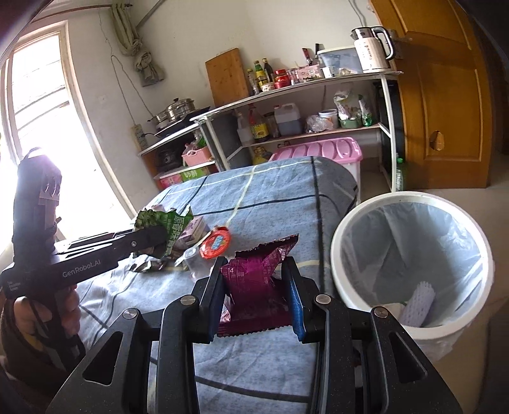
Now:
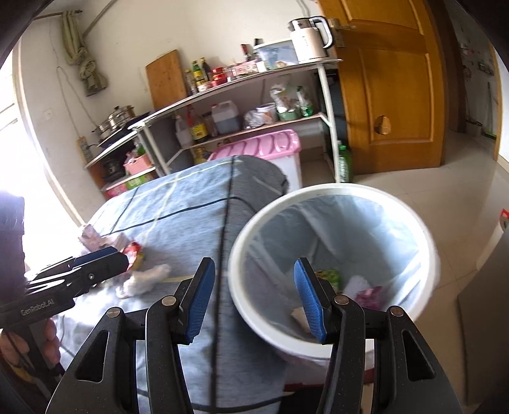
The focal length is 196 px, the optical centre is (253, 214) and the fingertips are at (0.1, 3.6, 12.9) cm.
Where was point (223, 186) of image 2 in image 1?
[309, 183]
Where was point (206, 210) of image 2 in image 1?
[296, 204]
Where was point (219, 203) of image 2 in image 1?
[308, 198]
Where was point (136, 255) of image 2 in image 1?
[229, 239]
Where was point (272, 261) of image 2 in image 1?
[355, 258]
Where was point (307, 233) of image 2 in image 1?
[382, 237]
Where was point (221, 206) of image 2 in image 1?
[312, 201]
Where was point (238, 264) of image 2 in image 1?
[339, 256]
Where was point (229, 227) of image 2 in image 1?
[324, 222]
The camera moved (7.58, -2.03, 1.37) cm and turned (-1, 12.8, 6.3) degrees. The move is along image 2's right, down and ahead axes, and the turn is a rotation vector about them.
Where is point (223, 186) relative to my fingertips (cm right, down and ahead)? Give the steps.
In image 1: (309, 183)
Lens distortion: too large to triangulate
Depth by eye ~ 37.6 cm
Right of the camera ~ -5.9 cm
Down from the camera ~ -5.5 cm
From the fingertips = (right, down, depth) - fingertips = (-5.9, -5.5, 37.6) - (0.1, 3.6, 12.9) = (-6.0, -9.1, 24.7) cm
Would closing now pinch that exact spot? no
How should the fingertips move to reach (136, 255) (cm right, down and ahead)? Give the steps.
In image 1: (229, 239)
Lens distortion: too large to triangulate
Depth by eye ~ 22.7 cm
Right of the camera ~ -15.8 cm
Down from the camera ~ 5.6 cm
From the fingertips = (right, down, depth) - fingertips = (-15.8, 5.6, 22.7) - (0.1, 3.6, 12.9) = (-15.9, 2.0, 9.8) cm
Would closing now pinch that exact spot? no
